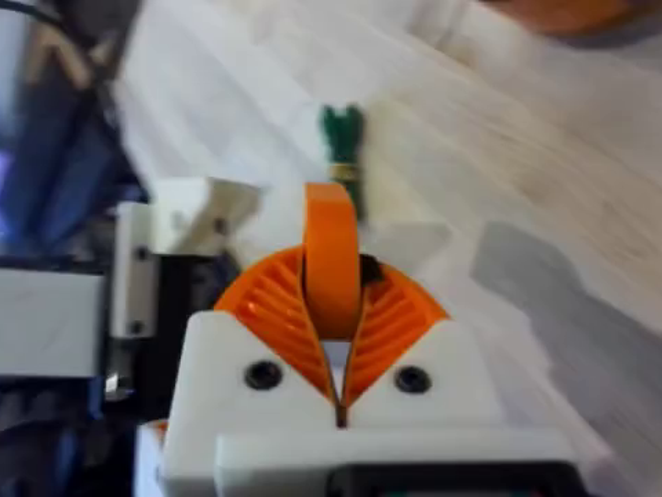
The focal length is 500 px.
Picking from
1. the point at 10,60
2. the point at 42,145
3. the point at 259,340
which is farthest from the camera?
the point at 10,60

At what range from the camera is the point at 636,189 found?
0.268 m

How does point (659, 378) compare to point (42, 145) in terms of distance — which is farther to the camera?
point (42, 145)

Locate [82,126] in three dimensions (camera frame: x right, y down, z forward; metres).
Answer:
(-0.473, -0.232, 0.952)

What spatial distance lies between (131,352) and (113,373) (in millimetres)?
14

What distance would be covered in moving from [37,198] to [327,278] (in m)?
1.083

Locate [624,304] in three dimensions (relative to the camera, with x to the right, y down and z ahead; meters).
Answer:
(0.156, 0.030, 0.268)

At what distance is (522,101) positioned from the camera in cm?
31.9

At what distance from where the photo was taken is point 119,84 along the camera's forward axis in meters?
0.839

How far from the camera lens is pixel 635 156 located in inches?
10.63

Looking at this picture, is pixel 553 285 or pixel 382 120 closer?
pixel 553 285

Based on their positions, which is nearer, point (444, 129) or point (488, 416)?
point (488, 416)

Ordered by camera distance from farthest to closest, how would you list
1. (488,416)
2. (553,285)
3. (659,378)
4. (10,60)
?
(10,60)
(553,285)
(659,378)
(488,416)

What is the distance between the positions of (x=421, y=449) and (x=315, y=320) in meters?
0.071

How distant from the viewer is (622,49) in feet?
0.914

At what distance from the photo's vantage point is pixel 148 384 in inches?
11.07

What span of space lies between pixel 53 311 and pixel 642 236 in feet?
1.035

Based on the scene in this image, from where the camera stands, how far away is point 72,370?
27.2cm

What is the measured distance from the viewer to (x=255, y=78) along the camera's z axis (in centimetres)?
54.0

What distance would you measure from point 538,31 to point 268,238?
0.998ft

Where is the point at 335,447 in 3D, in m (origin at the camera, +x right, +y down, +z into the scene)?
(0.001, 0.043, 0.109)

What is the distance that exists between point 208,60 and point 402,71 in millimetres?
318

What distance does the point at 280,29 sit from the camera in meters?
0.512
